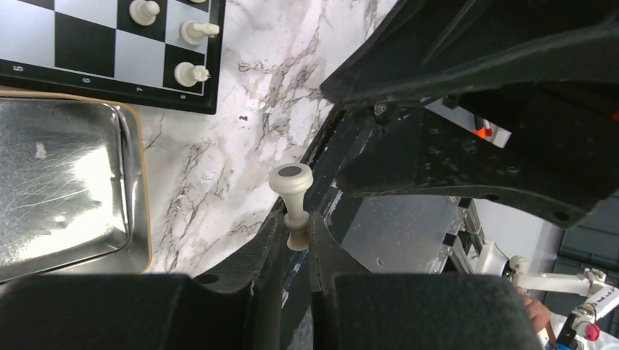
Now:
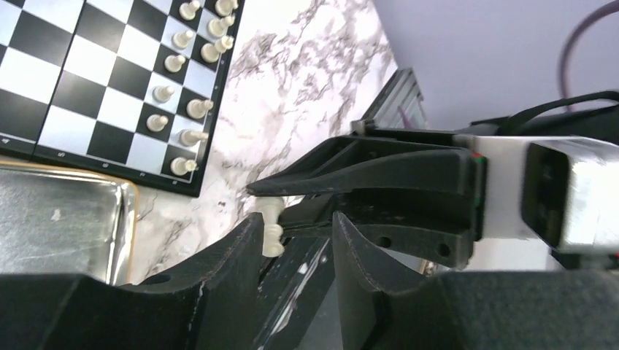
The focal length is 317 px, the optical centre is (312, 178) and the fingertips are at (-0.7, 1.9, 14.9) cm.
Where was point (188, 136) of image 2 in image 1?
[191, 31]
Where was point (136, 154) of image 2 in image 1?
[124, 61]
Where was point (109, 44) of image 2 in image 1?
out of view
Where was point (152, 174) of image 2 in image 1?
[153, 88]
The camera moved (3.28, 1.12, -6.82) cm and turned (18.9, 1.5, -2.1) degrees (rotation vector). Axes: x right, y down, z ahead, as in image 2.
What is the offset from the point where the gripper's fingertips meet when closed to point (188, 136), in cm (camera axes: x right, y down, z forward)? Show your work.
In image 1: (191, 31)
Lens distortion: small
With the camera's turn undone = (191, 31) rotated by (-18.9, -1.5, 2.1) degrees = (196, 140)
Parallax in x = 196 − 188 = 8 px, too small to triangulate
Estimated depth ≈ 32.4 cm
Right of the camera = (x − centre x) × depth / focal length = (188 − 312) × 32.4 / 317 = -12.7 cm
Down from the camera = (y − centre y) × depth / focal length = (136 − 178) × 32.4 / 317 = -4.3 cm
Offset = (right, down, depth) − fingertips = (-12.7, -4.3, 32.4) − (-0.7, 1.9, 14.9) = (-12.0, -6.2, 17.5) cm
Would the fingertips close on that exact spot? no
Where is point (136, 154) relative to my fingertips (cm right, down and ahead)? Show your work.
In image 1: (124, 61)
Lens distortion: small
With the camera's turn undone = (124, 61) rotated by (-18.9, -1.5, 2.1) degrees = (128, 163)
Parallax in y = 163 − 154 = 9 px, too small to triangulate
Estimated depth ≈ 29.3 cm
Right of the camera ≈ -16.4 cm
Down from the camera ≈ -2.3 cm
Offset = (right, down, depth) − fingertips = (-16.4, -2.3, 29.3) − (-0.7, 1.9, 14.9) = (-15.7, -4.2, 14.4) cm
Would the fingertips close on that exact spot? no
